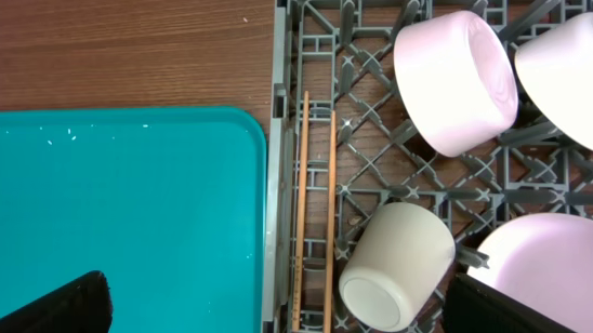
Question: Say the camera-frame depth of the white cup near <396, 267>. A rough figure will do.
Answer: 253 mm

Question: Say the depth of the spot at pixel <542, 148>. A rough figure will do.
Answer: 348 mm

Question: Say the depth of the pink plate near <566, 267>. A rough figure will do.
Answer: 264 mm

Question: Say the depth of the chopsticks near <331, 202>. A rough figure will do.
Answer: 353 mm

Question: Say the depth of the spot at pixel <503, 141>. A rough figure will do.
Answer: 338 mm

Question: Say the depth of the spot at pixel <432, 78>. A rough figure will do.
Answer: 259 mm

